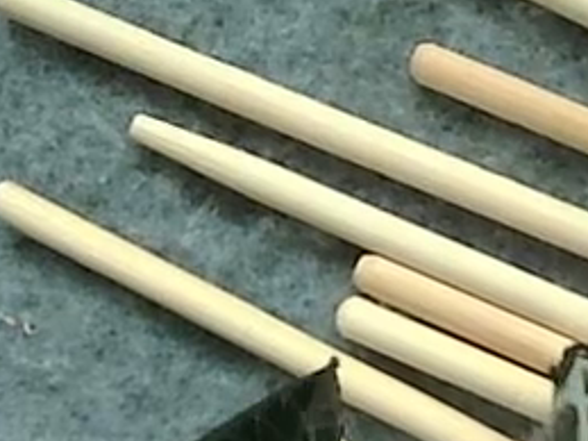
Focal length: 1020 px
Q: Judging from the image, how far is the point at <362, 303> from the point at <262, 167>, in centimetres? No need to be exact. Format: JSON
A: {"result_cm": 2}
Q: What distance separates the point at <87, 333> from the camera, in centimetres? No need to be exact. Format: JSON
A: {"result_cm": 15}
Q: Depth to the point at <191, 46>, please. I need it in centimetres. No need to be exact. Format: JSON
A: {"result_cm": 15}
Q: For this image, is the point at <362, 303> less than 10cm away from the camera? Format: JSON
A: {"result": false}
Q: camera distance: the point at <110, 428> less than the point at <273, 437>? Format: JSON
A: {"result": false}
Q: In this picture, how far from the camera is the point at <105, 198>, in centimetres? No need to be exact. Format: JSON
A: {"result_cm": 15}
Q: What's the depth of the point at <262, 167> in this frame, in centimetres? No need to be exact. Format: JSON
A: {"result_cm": 14}
